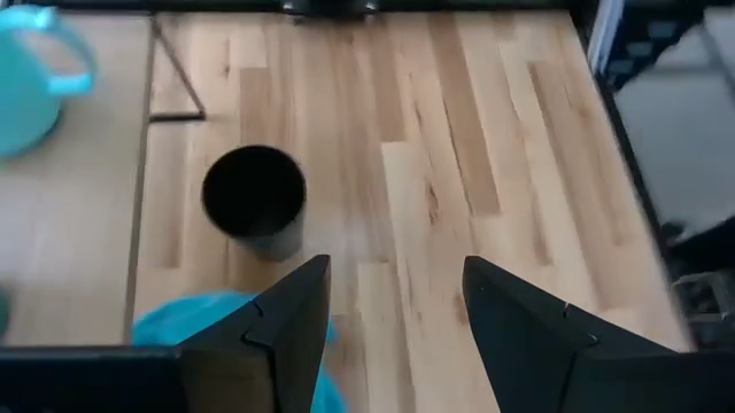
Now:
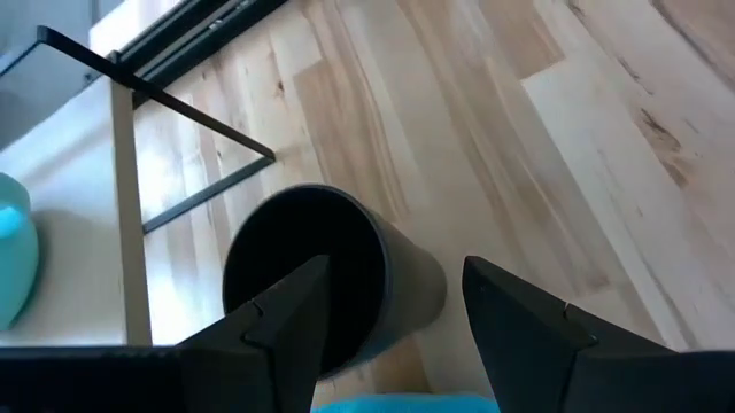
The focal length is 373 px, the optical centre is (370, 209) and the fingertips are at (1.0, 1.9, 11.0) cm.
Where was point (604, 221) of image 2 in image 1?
[395, 231]
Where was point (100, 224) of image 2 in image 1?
[119, 113]
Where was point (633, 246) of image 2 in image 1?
[404, 247]
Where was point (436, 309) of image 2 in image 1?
[296, 249]
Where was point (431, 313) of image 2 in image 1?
[288, 253]
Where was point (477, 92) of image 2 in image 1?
[357, 140]
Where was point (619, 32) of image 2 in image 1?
[433, 140]
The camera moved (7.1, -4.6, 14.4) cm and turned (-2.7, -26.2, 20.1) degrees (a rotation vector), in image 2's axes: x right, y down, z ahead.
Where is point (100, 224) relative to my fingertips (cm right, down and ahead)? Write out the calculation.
Same point in image 1: (119, 113)
Lens distortion: small
Corrected for the turn = (119, 113) rotated by (2.7, 26.2, -20.1) degrees = (299, 163)
Disparity in x = 299 − 100 = 199 px
Pixels from centre = 299 − 370 = -71 px
Depth = (focal length × move right − pixels from centre × move ahead) ÷ disparity = (373 × 7.1 − (-71) × 14.4) ÷ 199 = (2648.3 − (-1022.4)) ÷ 199 = 3670.7 ÷ 199 = 18.4 cm
Right of the camera ≈ -13.5 cm
Down from the camera ≈ 0.7 cm
Offset = (right, down, depth) − fingertips = (-13.5, 0.7, 18.4) − (1.0, 1.9, 11.0) = (-14.5, -1.2, 7.4) cm
Is that point where the fingertips would close? no
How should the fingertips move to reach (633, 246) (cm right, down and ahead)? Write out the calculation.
Same point in image 1: (404, 247)
Lens distortion: small
Corrected for the turn = (404, 247) rotated by (2.7, 26.2, -20.1) degrees = (604, 184)
Disparity in y = 184 − 246 = -62 px
Pixels from centre = 184 − 209 = -25 px
Depth = (focal length × move down − pixels from centre × move ahead) ÷ disparity = (373 × (-4.6) − (-25) × 14.4) ÷ (-62) = (-1715.8 − (-360)) ÷ (-62) = -1355.8 ÷ (-62) = 21.9 cm
Right of the camera ≈ 15.7 cm
Down from the camera ≈ 2.2 cm
Offset = (right, down, depth) − fingertips = (15.7, 2.2, 21.9) − (1.0, 1.9, 11.0) = (14.7, 0.3, 10.9) cm
Is that point where the fingertips would close? no
